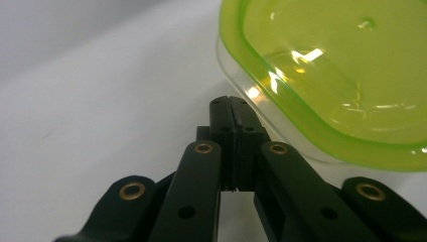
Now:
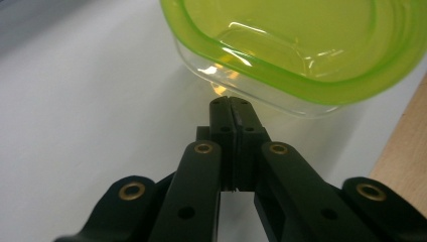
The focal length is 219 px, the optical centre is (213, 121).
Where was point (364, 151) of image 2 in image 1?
out of view
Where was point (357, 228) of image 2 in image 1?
on the gripper
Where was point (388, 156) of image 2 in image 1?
out of view
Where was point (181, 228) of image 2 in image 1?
on the gripper
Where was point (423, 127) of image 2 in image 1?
out of view
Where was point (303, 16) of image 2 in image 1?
out of view
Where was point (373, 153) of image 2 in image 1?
out of view
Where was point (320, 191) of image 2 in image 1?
on the gripper
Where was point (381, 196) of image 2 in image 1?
on the gripper
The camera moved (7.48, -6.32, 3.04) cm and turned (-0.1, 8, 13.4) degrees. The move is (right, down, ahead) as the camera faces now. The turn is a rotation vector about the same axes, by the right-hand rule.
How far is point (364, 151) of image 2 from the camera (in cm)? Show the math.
In image 1: out of view, so can't triangulate
Estimated depth ≈ 13.0 cm
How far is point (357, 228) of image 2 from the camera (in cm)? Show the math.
In image 1: it moves with the camera, so can't triangulate
Estimated depth ≈ 4.8 cm
